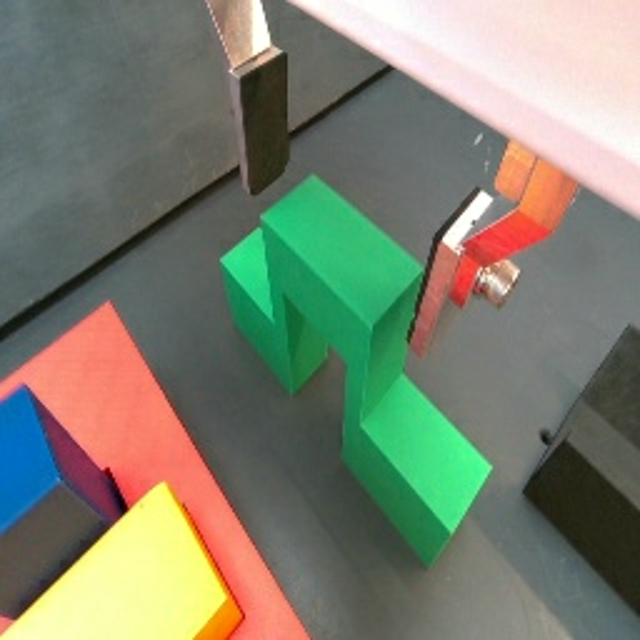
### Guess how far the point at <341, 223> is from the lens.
15.8 cm

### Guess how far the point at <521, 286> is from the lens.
27.2 cm

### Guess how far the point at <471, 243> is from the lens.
11.1 cm

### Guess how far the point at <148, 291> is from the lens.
27.7 cm

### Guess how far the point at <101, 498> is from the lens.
13.0 cm

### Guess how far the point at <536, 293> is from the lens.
26.9 cm

